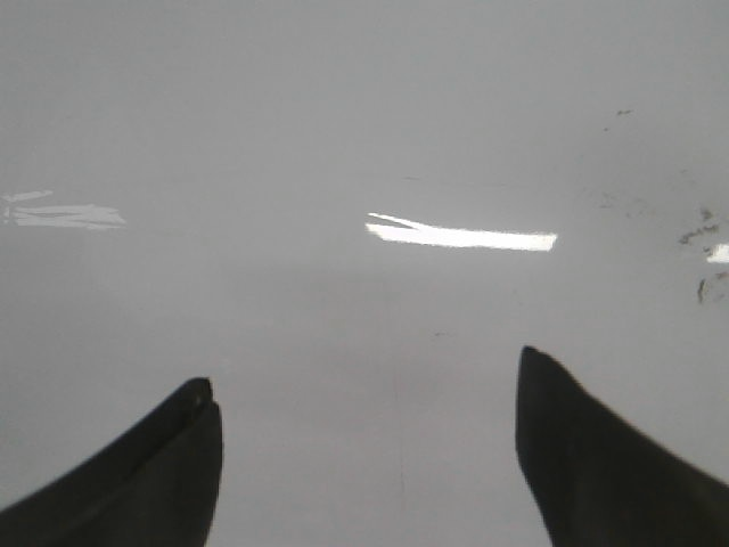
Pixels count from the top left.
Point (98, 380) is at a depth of 381 millimetres.
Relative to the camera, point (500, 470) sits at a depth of 356 millimetres.
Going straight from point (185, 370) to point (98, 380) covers 60 millimetres.
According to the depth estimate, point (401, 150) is 360 millimetres from the camera.
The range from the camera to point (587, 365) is 352 millimetres.
